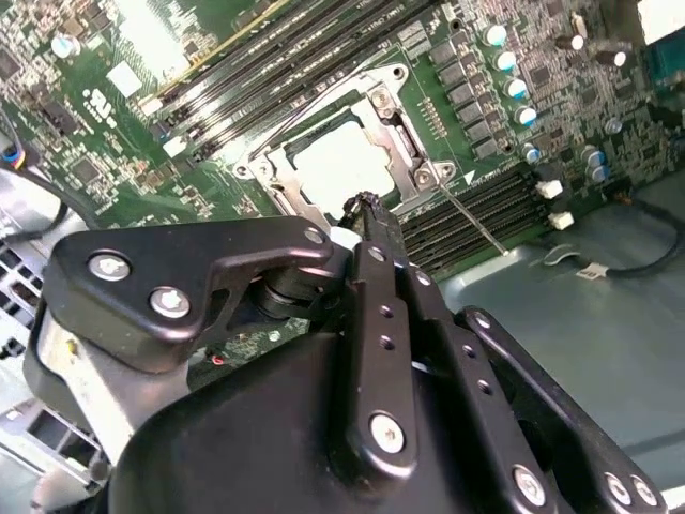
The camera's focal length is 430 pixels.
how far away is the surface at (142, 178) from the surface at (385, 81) About 0.141 metres.
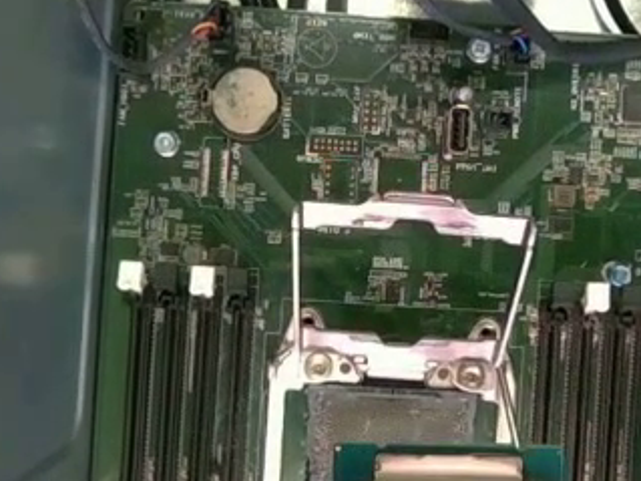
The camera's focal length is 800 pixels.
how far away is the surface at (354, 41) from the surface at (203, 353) About 0.107 metres.
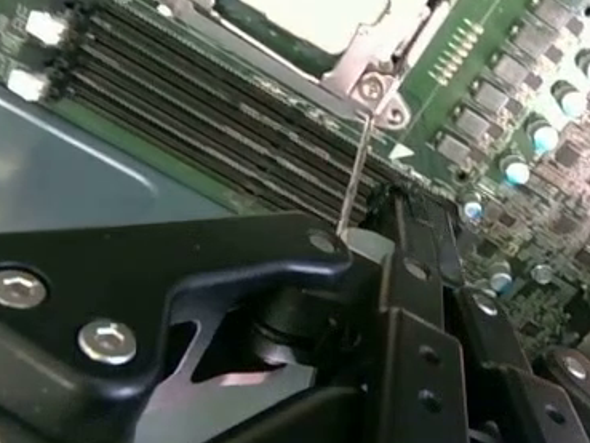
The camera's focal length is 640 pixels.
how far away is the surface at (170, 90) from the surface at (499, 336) About 0.150 metres.
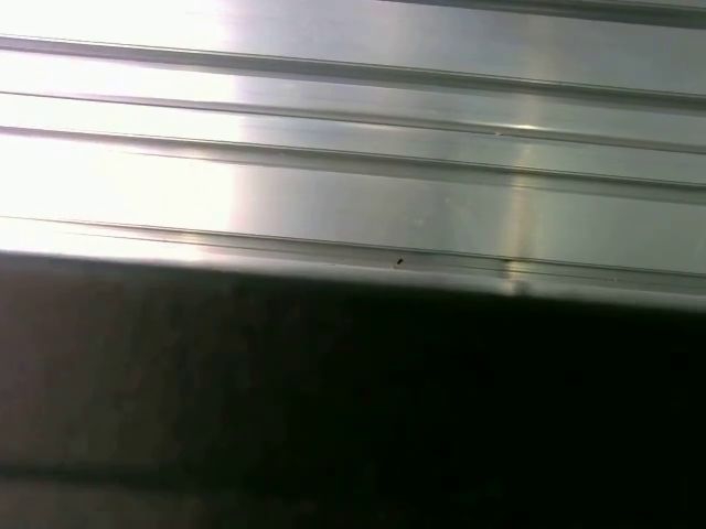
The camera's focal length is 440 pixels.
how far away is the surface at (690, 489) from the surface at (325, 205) About 0.182 metres.
